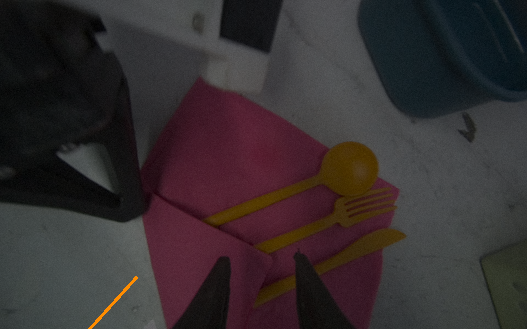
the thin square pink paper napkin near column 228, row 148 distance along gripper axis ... 0.071 m
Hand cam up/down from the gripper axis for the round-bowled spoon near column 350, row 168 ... up
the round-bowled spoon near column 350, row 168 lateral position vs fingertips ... right by 0.074 m
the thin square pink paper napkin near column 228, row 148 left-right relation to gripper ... left
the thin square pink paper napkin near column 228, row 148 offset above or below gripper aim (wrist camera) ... up by 0.029 m
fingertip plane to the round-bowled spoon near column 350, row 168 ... 0.066 m
